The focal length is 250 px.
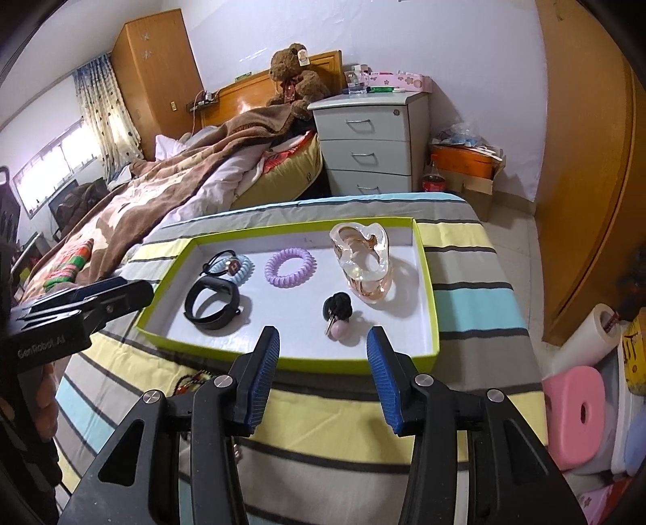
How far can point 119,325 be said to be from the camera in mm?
256

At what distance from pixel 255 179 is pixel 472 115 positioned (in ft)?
3.431

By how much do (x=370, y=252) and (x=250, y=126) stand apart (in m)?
1.043

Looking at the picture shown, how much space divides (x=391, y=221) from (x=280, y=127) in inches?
38.00

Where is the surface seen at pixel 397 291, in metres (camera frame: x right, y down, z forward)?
(0.068, 0.018, 0.215)

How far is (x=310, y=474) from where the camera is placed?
122mm

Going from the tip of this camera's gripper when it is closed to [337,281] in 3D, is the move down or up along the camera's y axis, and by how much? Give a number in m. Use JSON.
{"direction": "up", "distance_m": 0.027}

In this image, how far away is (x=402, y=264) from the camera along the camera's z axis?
0.236 m

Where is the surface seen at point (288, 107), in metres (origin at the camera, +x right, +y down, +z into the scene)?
(-0.154, -0.779, 0.990)

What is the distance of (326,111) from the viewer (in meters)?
0.824

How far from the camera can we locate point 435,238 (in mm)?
254

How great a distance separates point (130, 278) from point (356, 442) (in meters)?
0.417

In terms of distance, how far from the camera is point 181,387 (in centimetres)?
17.1

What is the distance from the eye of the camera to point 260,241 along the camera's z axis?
287 mm

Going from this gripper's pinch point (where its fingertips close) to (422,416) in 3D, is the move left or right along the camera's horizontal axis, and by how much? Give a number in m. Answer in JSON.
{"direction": "right", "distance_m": 0.031}

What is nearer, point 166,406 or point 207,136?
point 166,406

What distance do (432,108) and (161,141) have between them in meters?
1.966

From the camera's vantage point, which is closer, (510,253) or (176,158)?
(510,253)

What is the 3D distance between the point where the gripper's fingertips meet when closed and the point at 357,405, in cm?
6.5

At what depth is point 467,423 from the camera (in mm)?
61

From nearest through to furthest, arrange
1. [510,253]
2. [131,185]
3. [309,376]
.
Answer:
[309,376], [510,253], [131,185]

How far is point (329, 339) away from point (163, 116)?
2292mm

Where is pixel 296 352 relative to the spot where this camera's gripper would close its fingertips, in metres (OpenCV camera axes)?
(-0.021, 0.028, 0.061)

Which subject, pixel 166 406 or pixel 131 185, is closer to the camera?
pixel 166 406

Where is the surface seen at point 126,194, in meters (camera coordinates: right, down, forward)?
(-1.270, -0.501, 1.196)

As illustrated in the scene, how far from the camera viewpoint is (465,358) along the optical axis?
0.156 meters

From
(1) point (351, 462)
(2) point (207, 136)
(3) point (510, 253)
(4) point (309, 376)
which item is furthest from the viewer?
(2) point (207, 136)
